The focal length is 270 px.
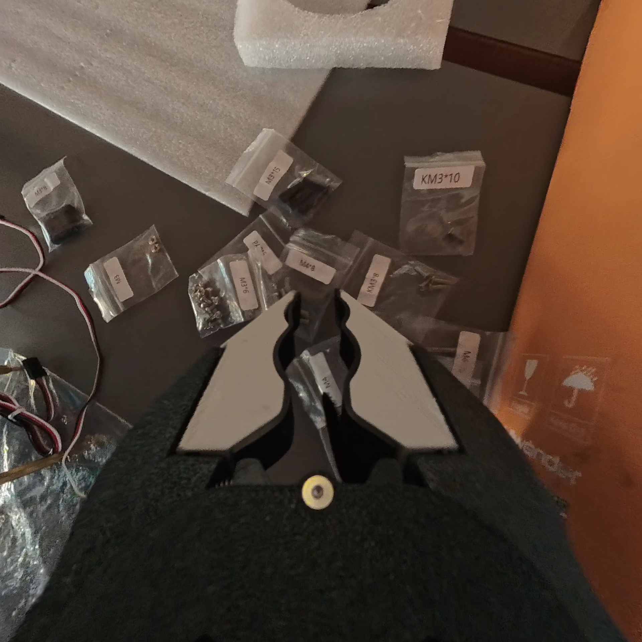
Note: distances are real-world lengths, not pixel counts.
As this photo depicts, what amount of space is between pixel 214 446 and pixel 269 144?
0.17m

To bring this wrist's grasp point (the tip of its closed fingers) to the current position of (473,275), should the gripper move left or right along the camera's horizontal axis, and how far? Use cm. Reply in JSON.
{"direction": "right", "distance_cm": 8.3}

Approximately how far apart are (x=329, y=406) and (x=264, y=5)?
0.751ft

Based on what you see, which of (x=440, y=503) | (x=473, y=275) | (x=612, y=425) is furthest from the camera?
(x=473, y=275)

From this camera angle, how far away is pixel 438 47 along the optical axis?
144 mm

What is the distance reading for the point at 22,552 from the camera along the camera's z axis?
175mm

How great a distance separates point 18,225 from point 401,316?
25.9 cm

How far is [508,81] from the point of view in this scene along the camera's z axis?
0.15 metres

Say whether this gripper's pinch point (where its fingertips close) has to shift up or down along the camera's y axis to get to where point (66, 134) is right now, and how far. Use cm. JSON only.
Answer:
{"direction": "up", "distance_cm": 12.1}

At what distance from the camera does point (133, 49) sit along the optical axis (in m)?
0.19

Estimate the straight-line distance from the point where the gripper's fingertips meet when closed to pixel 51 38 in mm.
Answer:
281

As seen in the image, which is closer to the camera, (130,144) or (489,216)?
(489,216)

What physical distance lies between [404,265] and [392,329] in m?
0.06

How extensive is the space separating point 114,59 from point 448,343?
0.29 m

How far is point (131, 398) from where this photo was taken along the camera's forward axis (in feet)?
0.56

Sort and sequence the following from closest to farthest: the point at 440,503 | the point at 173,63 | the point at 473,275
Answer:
the point at 440,503
the point at 473,275
the point at 173,63

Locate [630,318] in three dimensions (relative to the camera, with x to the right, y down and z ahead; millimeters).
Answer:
(84, -1, 73)

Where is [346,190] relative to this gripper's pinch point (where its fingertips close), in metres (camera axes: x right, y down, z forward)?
(0.016, -0.063, 0.008)

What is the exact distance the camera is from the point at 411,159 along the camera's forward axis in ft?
0.51

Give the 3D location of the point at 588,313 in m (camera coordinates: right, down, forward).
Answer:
(0.088, -0.003, 0.088)

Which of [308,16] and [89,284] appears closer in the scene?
[308,16]

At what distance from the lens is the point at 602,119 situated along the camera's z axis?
11.1 cm

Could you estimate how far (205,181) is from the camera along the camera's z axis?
0.17 m

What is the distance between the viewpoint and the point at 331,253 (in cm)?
15.8

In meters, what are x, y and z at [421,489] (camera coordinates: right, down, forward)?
(0.019, 0.032, 0.052)

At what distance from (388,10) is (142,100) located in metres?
0.16

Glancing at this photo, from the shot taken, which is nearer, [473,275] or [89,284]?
[473,275]
